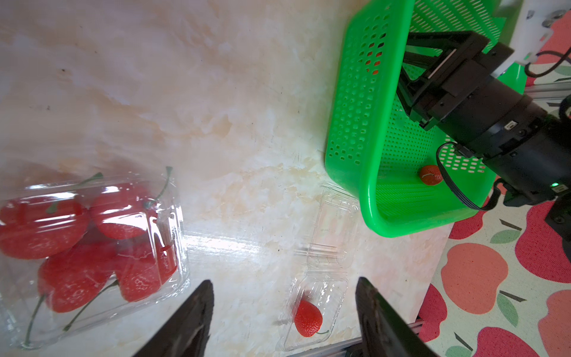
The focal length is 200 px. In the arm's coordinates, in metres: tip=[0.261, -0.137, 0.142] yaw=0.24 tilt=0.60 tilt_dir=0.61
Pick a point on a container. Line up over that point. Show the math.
Container: at (94, 258)
Spot straight below the gripper: (213, 198)
Gap right in the image ~ -0.086 m
Gap up in the image ~ -0.011 m
Image right, in the arm's axes = (cos(yaw), sin(yaw)) = (cos(0.24), sin(0.24)) = (0.971, 0.238)
Image up, in the arm's axes = (-sin(yaw), cos(yaw)) = (-0.238, 0.971)
Move = gap right * image right + gap up * image up = -0.086 * (0.971, 0.238) + (-0.011) * (-0.238, 0.971) = (-0.081, -0.031) m
Target = tip + move = (0.261, -0.137) + (-0.081, -0.031) = (0.180, -0.168) m
Distance to move = sqrt((-0.081)**2 + (-0.031)**2) = 0.087 m
Lined up to begin with (within 0.02 m)? 0.087 >= 0.02, so no
